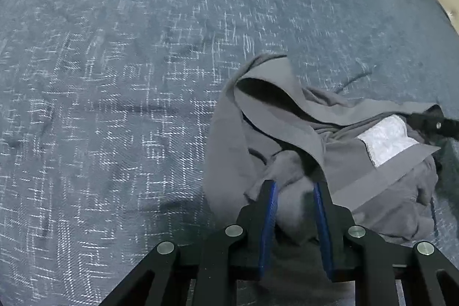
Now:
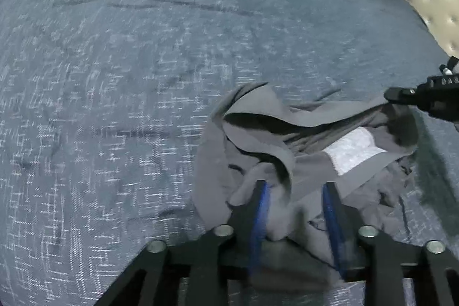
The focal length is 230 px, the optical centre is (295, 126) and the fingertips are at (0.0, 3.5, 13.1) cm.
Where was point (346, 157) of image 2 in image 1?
[382, 147]
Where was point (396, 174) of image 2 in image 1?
[431, 169]
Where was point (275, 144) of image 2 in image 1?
[300, 127]
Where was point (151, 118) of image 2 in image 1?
[158, 91]
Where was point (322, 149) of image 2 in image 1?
[356, 136]
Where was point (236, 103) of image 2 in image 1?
[249, 72]
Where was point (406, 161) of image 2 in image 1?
[437, 155]
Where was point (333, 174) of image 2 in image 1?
[369, 165]
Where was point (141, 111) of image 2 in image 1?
[147, 83]
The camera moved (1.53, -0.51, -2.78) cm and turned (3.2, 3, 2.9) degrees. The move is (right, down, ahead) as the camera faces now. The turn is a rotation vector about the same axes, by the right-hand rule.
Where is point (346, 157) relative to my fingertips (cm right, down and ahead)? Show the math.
In image 1: (382, 147)
Lens distortion: too large to triangulate
Estimated depth ≈ 21.6 cm
Right of the camera = (x − centre x) × depth / focal length = (346 − 295) × 21.6 / 230 = 4.8 cm
Down from the camera = (y − centre y) × depth / focal length = (157 − 126) × 21.6 / 230 = 2.9 cm
From the fingertips = (right, down, depth) − fingertips = (4.8, 2.9, 21.6) − (0.0, 3.5, 13.1) = (4.8, -0.6, 8.5) cm
Would the fingertips close on that exact spot? no
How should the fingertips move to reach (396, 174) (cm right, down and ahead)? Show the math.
In image 1: (431, 169)
Lens distortion: too large to triangulate
Estimated depth ≈ 23.6 cm
Right of the camera ≈ 11.3 cm
Down from the camera ≈ 5.4 cm
From the fingertips = (right, down, depth) − fingertips = (11.3, 5.4, 23.6) − (0.0, 3.5, 13.1) = (11.3, 1.9, 10.5) cm
Would the fingertips close on that exact spot? no
